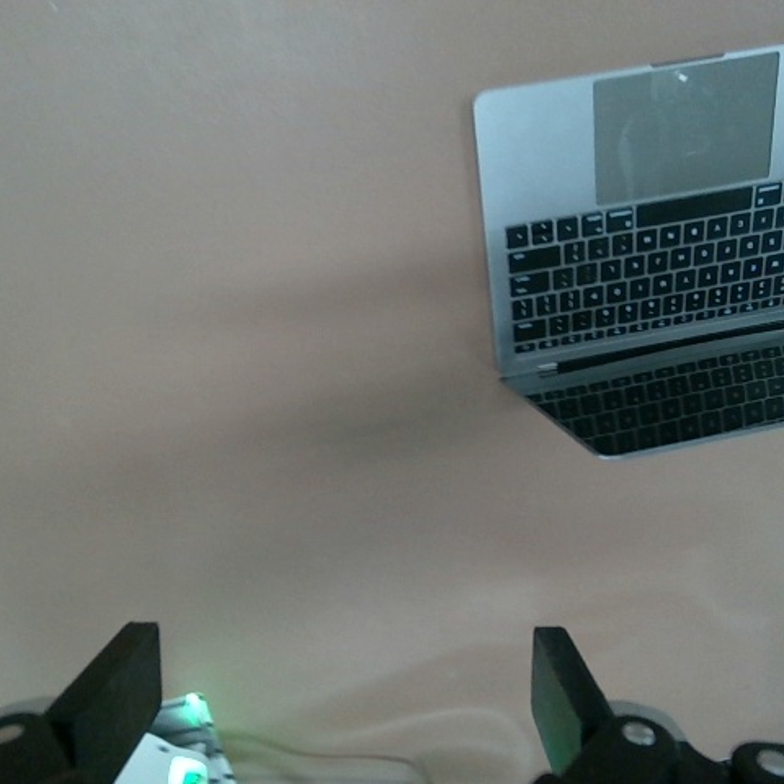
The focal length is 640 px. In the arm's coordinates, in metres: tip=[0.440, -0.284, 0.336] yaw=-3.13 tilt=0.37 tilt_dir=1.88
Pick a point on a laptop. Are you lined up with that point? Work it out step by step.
Laptop: pixel (672, 204)
Spot straight below the gripper: (321, 291)
Gap right in the image ≈ 0.266 m
Gap up in the image ≈ 0.053 m
Image right, in the arm's axes = (cos(yaw), sin(yaw)) = (cos(-3.13), sin(-3.13)) = (-1.000, -0.012)
Image up, in the arm's axes = (-sin(yaw), cos(yaw)) = (0.012, -1.000)
Move = gap right * image right + gap up * image up = 0.266 * (-1.000, -0.012) + 0.053 * (0.012, -1.000) = (-0.265, -0.056) m
Goal = tip + move = (0.440, -0.284) + (-0.265, -0.056) = (0.175, -0.340) m
Length of the move = sqrt((-0.265)^2 + (-0.056)^2) = 0.271 m
Lined up (within 0.02 m)? 0.271 >= 0.02, so no
